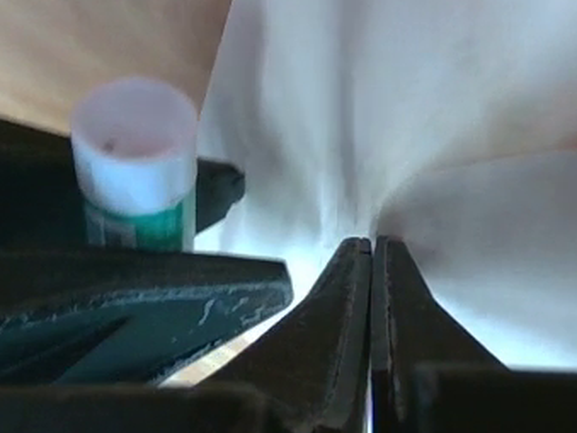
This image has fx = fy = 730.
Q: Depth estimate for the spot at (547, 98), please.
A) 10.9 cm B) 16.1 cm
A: A
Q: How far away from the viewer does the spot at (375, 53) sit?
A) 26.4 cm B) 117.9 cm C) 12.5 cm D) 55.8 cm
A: C
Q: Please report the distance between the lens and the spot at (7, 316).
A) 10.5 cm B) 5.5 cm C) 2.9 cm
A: A
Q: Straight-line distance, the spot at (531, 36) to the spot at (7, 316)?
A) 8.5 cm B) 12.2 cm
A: A
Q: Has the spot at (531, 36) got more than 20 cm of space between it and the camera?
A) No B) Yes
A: A
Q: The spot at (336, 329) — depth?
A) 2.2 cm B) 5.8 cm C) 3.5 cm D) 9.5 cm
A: D
